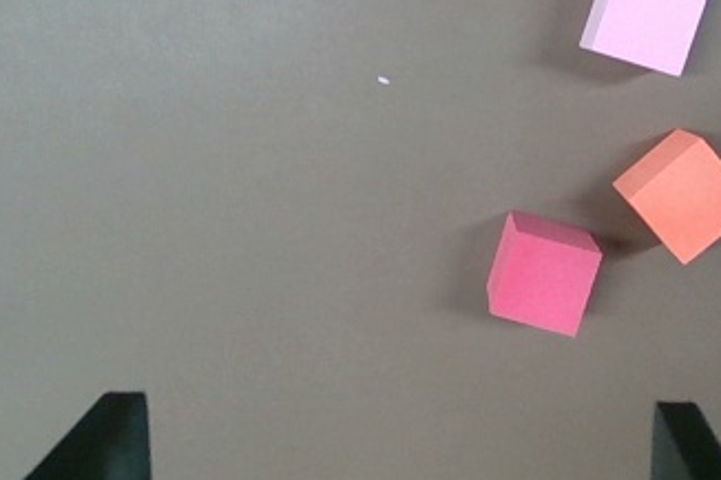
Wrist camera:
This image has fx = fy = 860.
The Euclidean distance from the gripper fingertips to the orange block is 42.7 centimetres.
